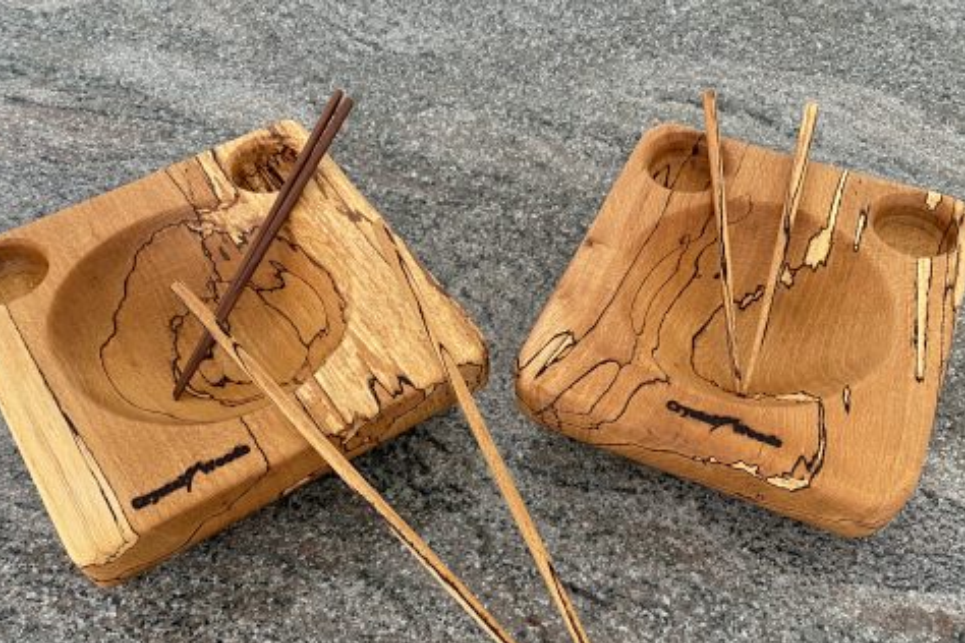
* **distance camera to the light wooden chopstick at (534, 540) (inches):** 20.6
* **the carved wooden bowl at (133, 342) distance from lens (inches):** 23.1
* **the carved wooden bowl at (133, 342) to the light wooden chopstick at (534, 540) straight line (inches):** 7.6
* **point (371, 389) observed depth (inches):** 21.2
* **sensor-to-wooden bowl at (811, 353) distance (inches):** 23.5
* **the dark brown chopstick at (271, 224) depth (inches):** 22.8
* **depth reading for the round carved depression at (163, 332) (inches):** 23.5
